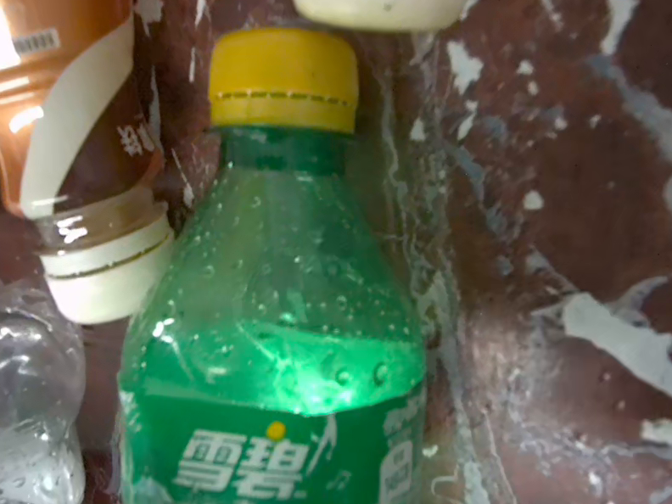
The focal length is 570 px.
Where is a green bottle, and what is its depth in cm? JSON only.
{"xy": [275, 350], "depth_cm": 9.7}
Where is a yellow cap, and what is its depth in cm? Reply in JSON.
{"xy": [281, 74], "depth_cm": 10.5}
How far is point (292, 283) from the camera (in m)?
0.101
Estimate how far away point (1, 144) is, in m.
0.125
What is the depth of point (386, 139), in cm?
12.8
